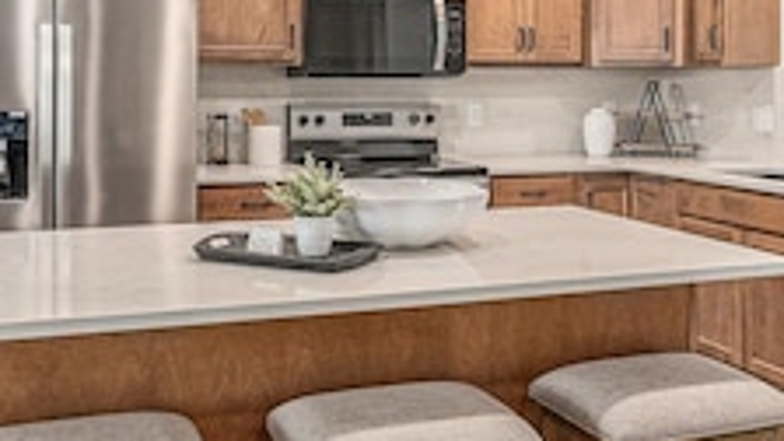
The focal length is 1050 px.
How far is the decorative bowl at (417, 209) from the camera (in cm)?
238.5
